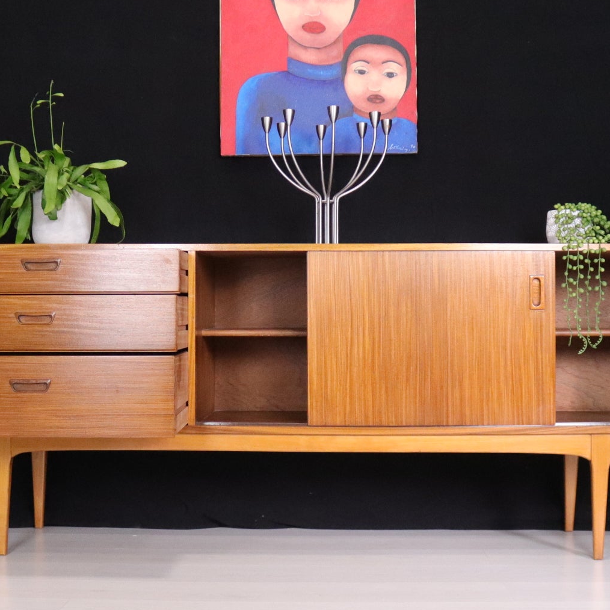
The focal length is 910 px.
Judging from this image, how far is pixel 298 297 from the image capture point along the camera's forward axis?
2.80 metres

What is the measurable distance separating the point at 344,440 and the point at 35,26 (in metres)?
1.62

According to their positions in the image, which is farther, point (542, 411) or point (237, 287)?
point (237, 287)

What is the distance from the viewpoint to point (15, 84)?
2.86 meters

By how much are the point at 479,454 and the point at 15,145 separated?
1.70m

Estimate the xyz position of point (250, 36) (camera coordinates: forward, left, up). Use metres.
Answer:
(2.80, 0.17, 0.82)

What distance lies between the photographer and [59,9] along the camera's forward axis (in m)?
2.86

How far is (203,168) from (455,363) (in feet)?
3.36

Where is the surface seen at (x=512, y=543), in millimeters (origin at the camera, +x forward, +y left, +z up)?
(2589, -593, -682)

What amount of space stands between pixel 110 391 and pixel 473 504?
1.20 m

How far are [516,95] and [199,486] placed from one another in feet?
5.09

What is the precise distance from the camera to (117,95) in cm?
285

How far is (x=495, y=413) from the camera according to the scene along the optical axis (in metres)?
2.36

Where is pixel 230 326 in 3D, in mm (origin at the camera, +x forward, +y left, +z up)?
(2806, 231, -66)

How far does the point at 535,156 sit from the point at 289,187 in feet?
2.49

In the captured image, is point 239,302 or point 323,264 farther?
point 239,302

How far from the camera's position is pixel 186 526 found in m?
2.81

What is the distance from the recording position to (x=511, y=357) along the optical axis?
92.6 inches

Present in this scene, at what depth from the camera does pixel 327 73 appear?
2.78 metres

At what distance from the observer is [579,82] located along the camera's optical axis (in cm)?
278

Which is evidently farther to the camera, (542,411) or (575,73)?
(575,73)
